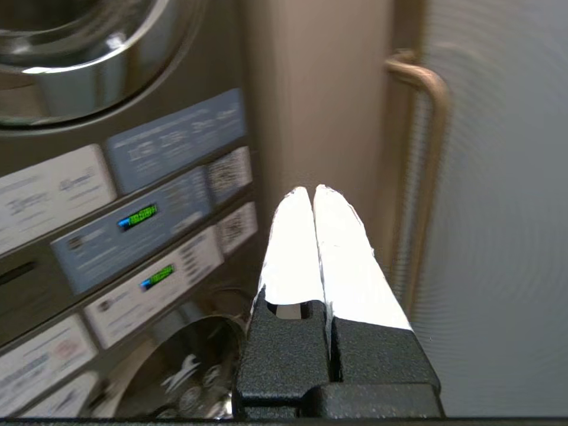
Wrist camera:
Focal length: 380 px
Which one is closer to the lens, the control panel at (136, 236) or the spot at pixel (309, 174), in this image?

control panel at (136, 236)

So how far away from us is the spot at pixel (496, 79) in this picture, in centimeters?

50.3

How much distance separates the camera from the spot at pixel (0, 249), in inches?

19.8

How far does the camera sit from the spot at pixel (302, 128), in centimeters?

94.4

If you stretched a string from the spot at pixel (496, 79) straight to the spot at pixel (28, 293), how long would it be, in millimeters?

712

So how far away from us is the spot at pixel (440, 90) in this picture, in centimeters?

47.5

